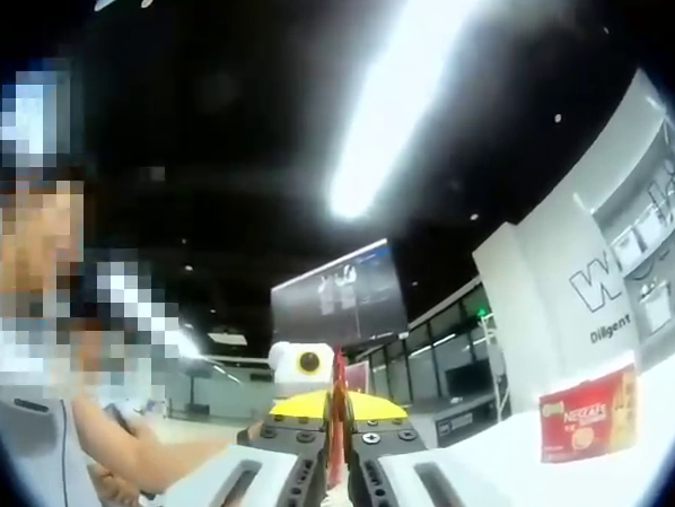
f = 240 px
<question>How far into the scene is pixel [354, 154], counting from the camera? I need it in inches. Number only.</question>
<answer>66.0</answer>
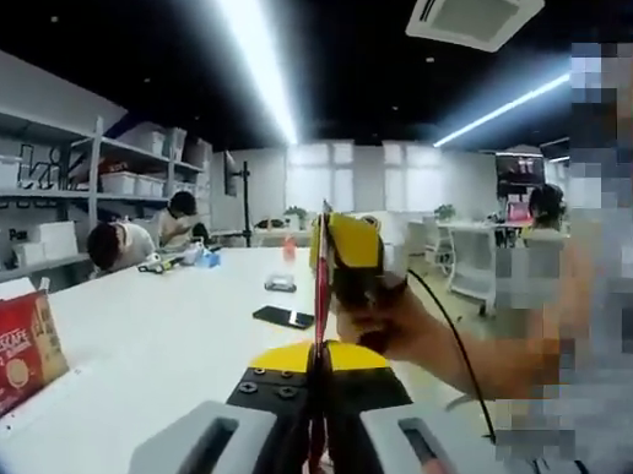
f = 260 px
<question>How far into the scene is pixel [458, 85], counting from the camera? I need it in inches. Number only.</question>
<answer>99.7</answer>
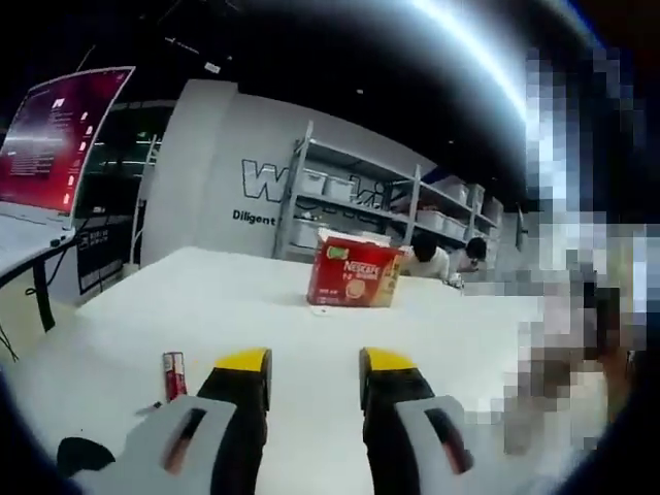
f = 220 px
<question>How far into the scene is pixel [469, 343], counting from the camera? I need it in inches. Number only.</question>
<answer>15.0</answer>
